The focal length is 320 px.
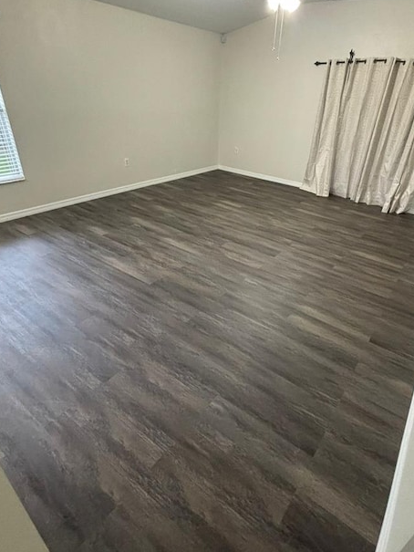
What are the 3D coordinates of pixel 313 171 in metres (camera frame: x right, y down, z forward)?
(1.64, -1.60, 4.78)

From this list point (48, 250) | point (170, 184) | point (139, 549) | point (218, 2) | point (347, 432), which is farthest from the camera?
point (170, 184)

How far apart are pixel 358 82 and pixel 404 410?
13.5 feet

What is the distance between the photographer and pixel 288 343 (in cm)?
207

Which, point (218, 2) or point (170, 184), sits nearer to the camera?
point (218, 2)

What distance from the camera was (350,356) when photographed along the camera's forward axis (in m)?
1.95

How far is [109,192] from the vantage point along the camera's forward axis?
4.54 meters

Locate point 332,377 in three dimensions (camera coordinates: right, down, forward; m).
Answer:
(0.73, 0.58, 1.82)

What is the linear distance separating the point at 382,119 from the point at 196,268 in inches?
128

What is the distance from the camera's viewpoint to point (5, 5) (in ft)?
9.95

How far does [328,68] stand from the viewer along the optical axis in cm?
416

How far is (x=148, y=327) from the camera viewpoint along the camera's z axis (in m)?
2.20

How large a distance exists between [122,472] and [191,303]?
122cm

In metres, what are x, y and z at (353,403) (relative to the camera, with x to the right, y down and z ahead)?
(0.78, 0.68, 1.67)

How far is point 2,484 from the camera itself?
1.99 ft

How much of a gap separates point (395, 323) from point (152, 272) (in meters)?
1.93

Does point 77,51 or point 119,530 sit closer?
point 119,530

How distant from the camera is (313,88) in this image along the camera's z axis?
4.45 meters

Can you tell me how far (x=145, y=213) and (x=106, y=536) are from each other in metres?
3.25

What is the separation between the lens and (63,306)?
2.41 metres

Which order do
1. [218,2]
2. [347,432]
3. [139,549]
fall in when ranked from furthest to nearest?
[218,2] → [347,432] → [139,549]

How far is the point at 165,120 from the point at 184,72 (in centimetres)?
78
